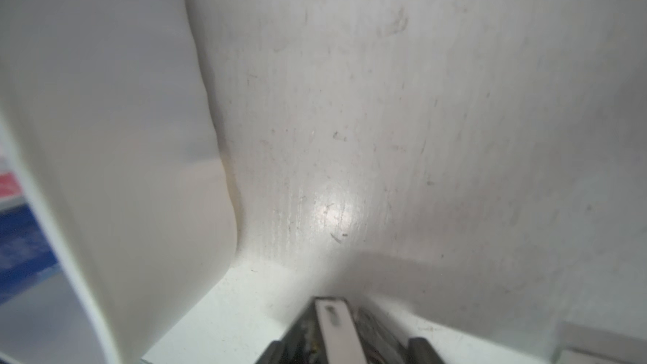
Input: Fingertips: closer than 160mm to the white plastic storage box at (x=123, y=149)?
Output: yes
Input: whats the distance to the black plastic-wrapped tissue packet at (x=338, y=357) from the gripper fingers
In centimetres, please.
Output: About 2.2cm.
